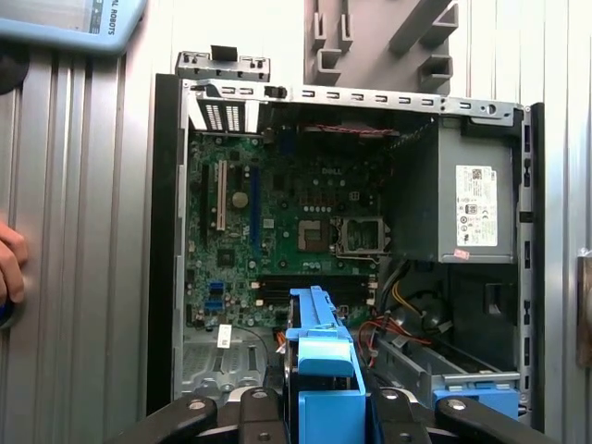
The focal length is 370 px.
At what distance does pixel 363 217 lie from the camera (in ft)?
1.536

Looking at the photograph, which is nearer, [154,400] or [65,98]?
[154,400]

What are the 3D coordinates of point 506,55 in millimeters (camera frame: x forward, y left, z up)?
(535, -312, 253)

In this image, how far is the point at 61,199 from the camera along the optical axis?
450mm

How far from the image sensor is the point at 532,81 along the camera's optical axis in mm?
540

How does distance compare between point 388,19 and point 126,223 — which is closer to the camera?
point 126,223

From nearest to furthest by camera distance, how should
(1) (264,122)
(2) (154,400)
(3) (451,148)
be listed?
(2) (154,400), (3) (451,148), (1) (264,122)

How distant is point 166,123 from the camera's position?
30.0cm

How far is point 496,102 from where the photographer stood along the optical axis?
1.120 ft

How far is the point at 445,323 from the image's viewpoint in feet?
1.602

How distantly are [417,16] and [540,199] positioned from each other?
0.255 meters

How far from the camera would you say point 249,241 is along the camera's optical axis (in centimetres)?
46.1

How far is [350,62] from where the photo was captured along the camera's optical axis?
49.6cm

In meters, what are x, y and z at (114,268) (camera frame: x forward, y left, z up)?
(0.457, 0.228, -0.053)

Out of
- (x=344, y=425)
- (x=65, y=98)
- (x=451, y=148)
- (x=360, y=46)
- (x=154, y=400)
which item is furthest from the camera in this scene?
(x=360, y=46)

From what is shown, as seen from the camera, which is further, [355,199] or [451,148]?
[355,199]

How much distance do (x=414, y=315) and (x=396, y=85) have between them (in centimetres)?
32.0

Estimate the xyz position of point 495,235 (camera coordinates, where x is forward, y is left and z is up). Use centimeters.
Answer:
(35.2, -19.3, -0.8)

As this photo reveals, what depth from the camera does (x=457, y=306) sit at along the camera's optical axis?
0.483 metres

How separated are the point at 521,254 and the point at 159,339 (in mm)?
335

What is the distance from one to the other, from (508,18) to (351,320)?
0.501 m
